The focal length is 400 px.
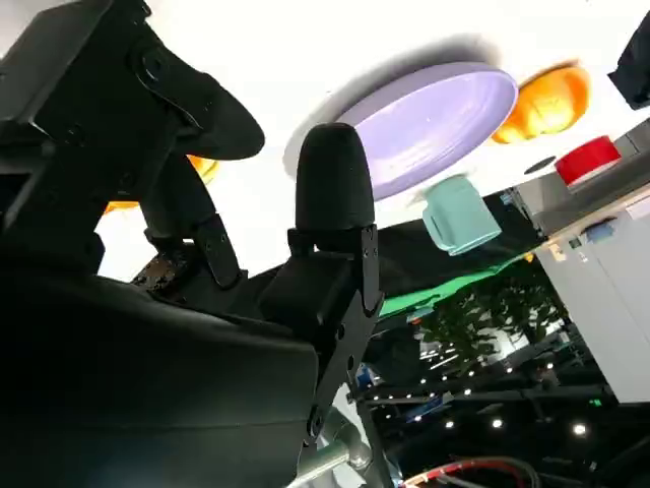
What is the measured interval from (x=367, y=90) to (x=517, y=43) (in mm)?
123

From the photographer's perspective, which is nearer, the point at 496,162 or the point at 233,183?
the point at 233,183

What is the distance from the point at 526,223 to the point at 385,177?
2.959 ft

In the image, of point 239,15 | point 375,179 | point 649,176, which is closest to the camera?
point 239,15

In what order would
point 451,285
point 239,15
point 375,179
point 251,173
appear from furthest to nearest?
point 451,285 → point 375,179 → point 251,173 → point 239,15

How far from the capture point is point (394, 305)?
1.05 m

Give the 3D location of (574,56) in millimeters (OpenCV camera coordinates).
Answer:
(220, -170, 348)

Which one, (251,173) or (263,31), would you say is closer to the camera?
(263,31)

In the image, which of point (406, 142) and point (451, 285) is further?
point (451, 285)

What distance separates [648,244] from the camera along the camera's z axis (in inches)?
72.47

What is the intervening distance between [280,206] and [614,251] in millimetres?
2166

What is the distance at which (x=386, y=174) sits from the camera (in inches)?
16.26

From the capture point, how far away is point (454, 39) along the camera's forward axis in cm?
25.5

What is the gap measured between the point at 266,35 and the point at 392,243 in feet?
2.70

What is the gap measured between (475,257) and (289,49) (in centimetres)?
96.4

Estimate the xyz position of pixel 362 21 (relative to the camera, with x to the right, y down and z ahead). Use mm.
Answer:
(19, -119, 208)

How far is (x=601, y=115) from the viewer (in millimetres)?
557

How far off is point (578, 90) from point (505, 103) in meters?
0.08

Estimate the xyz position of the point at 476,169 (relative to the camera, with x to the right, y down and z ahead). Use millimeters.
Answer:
(211, -110, 552)

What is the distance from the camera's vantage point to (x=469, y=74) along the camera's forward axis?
254mm

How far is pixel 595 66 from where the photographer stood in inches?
15.24

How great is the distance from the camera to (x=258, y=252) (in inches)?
20.12

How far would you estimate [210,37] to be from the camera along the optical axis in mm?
180
